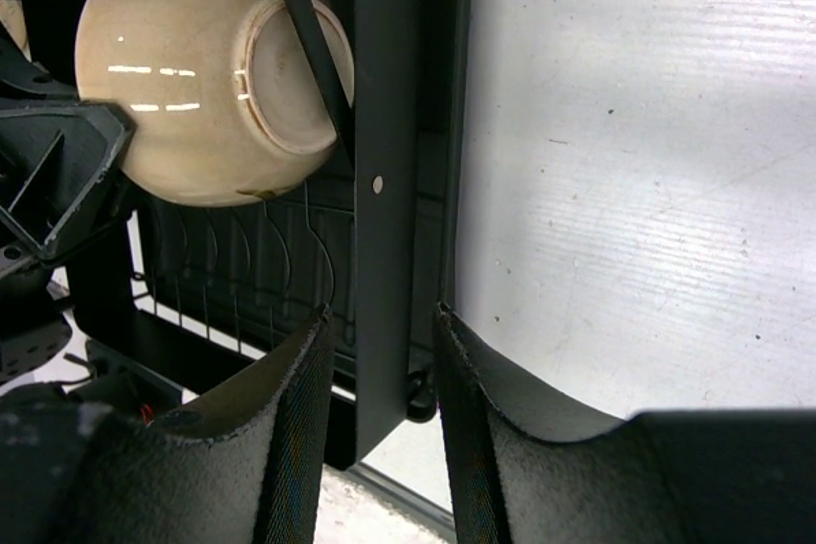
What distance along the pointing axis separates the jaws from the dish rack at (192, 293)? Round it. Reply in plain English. Still 17 centimetres.
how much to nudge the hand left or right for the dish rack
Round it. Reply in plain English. Just about 16 centimetres to the left.
